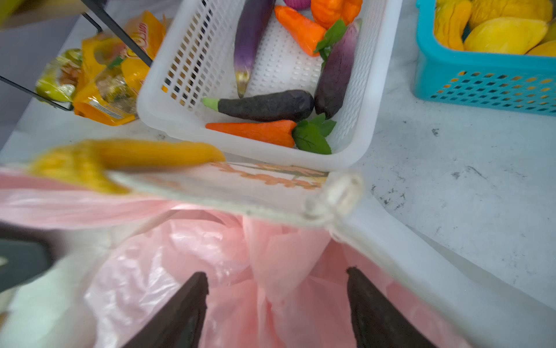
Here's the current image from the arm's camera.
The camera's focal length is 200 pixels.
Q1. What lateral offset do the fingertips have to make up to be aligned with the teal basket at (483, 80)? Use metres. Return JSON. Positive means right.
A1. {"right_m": 0.213}

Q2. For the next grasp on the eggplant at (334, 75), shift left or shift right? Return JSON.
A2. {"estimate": "right"}

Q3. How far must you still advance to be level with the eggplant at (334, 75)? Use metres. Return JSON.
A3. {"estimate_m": 0.215}

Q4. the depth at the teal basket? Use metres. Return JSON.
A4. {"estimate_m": 0.195}

